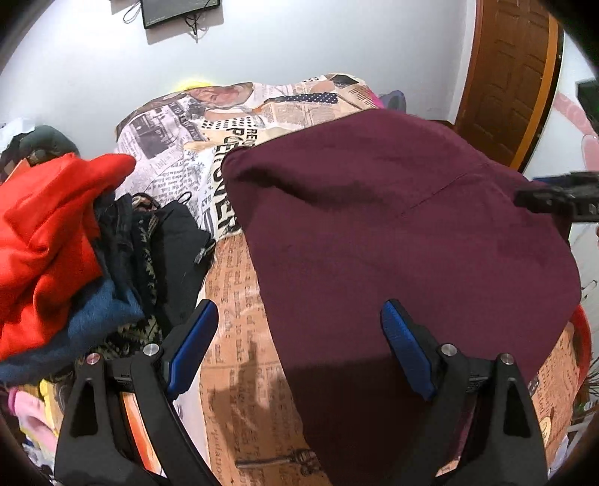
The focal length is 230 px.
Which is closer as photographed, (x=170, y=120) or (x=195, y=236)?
(x=195, y=236)

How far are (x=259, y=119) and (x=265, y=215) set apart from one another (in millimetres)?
387

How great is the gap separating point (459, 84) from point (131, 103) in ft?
8.023

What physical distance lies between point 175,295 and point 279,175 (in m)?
0.163

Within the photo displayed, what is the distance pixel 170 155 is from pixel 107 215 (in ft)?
0.801

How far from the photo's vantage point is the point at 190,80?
91.4cm

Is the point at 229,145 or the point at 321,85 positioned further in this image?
the point at 321,85

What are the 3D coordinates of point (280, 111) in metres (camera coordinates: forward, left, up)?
(0.484, 0.045, 0.308)

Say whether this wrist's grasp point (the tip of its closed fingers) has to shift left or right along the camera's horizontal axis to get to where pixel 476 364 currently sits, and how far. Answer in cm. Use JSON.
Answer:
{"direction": "right", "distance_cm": 6.4}

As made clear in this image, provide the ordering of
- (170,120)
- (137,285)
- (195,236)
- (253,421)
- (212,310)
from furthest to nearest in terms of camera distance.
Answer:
(170,120) > (195,236) > (137,285) > (253,421) > (212,310)

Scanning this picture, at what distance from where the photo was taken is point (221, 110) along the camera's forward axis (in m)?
0.481

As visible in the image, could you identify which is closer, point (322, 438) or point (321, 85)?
point (322, 438)

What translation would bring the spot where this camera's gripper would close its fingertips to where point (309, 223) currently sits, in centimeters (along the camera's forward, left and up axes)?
(5.5, -0.8, 4.9)

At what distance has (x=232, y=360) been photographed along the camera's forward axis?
0.166 metres

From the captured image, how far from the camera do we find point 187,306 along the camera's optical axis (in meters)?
0.206

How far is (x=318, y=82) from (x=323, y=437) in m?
0.727

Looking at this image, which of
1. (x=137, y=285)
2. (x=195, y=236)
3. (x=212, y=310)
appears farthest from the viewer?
(x=195, y=236)

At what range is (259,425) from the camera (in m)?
0.124

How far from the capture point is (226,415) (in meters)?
0.133

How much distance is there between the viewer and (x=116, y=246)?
17.0 centimetres

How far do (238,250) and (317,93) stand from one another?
1.660 ft

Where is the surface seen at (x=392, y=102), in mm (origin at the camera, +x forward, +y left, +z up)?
(1119, -555, 829)

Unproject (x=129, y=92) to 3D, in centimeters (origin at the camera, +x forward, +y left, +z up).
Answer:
(79.1, 93.4, 81.7)

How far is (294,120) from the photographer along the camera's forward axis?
19.19 inches

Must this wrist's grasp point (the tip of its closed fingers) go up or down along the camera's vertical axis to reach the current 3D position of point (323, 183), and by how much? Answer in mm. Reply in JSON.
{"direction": "up", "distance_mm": 82}

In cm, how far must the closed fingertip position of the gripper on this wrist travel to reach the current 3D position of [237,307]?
9.2

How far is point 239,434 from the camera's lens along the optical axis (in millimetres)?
120
